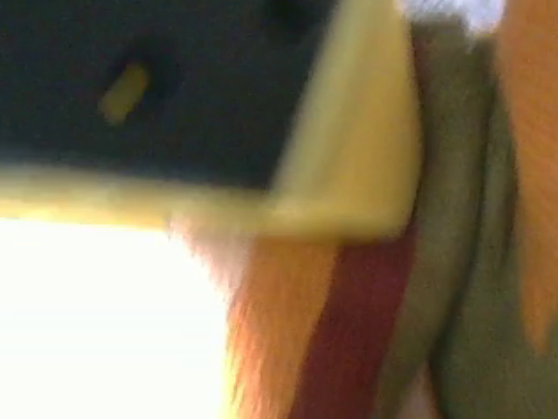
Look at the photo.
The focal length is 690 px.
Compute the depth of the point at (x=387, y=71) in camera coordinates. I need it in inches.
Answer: Roughly 3.1 inches.
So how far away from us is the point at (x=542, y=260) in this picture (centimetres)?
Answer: 8.5 centimetres from the camera.
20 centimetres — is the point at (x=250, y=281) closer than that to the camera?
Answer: yes
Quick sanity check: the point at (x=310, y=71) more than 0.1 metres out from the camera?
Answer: no
